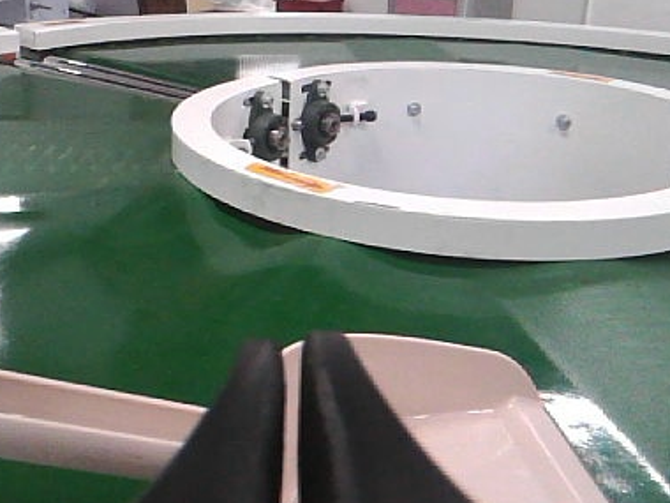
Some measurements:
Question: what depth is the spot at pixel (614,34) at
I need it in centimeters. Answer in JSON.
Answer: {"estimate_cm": 162.0}

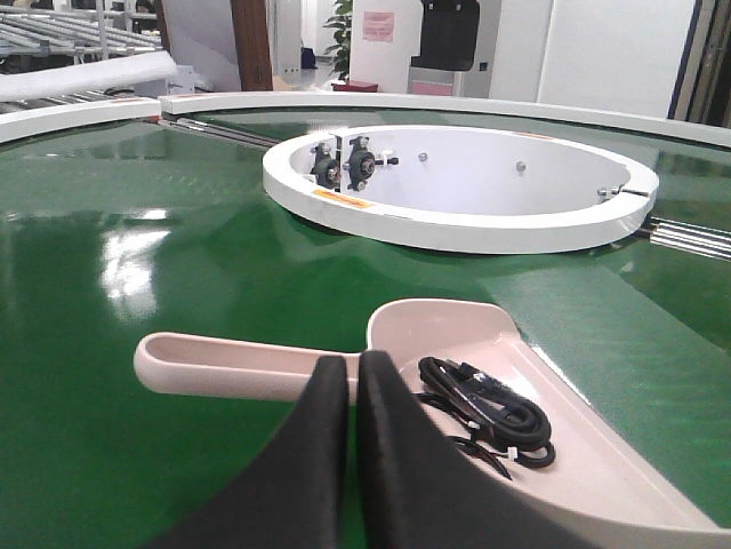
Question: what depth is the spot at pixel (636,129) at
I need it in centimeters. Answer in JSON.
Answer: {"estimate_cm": 146.1}

